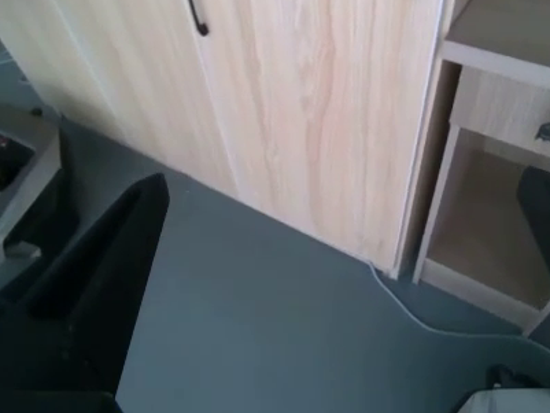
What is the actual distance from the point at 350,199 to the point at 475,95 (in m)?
0.316

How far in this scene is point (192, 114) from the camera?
2.935ft

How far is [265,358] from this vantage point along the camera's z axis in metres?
0.905

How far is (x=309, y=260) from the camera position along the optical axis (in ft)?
3.360

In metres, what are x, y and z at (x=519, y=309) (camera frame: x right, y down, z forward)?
(0.459, 0.194, 0.835)

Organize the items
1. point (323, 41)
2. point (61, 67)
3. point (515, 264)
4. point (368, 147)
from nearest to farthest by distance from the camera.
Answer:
point (323, 41), point (368, 147), point (515, 264), point (61, 67)

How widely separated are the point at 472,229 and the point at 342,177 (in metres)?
0.328

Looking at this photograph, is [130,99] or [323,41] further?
[130,99]

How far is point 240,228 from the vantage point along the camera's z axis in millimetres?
1092

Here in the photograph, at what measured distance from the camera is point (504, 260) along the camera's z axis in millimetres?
862

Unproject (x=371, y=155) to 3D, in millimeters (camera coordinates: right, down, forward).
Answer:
(148, -78, 699)

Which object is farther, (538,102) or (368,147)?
(368,147)

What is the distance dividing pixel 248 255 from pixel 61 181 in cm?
44.6

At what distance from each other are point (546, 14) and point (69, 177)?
0.964m

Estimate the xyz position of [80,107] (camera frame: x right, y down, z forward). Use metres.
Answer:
(-0.489, -0.248, 1.167)

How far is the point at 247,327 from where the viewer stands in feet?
3.107

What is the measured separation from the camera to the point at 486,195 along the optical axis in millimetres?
951

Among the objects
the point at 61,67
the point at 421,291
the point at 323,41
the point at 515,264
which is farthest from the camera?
the point at 61,67

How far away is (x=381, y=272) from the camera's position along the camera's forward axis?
3.229 ft

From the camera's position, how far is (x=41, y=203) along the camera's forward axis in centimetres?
98.3

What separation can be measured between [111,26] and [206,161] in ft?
1.041

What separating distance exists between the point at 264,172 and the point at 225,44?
0.905 ft

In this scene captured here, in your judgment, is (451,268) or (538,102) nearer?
(538,102)
